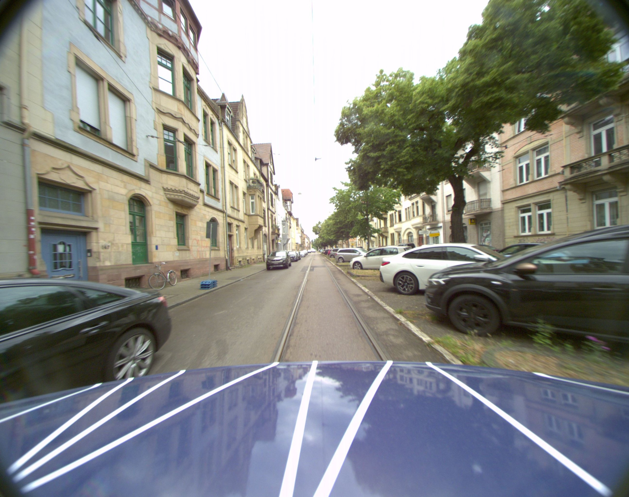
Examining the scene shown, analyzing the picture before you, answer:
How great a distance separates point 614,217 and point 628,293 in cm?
1510

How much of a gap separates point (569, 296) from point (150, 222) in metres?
12.3

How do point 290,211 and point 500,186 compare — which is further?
point 290,211

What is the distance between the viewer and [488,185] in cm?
1857

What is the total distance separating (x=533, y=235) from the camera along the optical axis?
49.5 feet

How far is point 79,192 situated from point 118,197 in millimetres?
1244

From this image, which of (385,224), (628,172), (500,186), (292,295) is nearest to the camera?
(292,295)

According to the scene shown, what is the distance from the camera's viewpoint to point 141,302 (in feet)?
10.8

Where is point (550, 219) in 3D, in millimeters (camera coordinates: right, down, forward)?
(15367, -2022, 14446)

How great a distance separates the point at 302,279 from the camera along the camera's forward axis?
12.2 m

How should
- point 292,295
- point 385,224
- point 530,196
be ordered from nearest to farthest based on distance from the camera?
1. point 292,295
2. point 530,196
3. point 385,224

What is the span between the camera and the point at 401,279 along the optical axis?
6.37 metres

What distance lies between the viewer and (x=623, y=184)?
10445 millimetres

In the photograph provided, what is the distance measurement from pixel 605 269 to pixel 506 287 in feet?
5.58

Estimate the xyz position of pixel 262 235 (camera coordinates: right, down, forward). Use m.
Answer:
(-6.99, -1.98, 28.81)

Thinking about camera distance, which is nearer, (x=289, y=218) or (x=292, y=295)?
(x=292, y=295)

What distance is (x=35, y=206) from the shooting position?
5.69 metres

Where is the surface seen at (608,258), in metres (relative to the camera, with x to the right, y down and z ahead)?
(3.41, 0.08, 2.57)

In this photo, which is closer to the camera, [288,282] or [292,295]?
[292,295]

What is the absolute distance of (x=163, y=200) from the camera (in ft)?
33.8

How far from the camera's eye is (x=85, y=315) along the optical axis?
2.39 metres

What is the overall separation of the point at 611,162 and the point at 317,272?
15.8m

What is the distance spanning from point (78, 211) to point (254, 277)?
347 inches
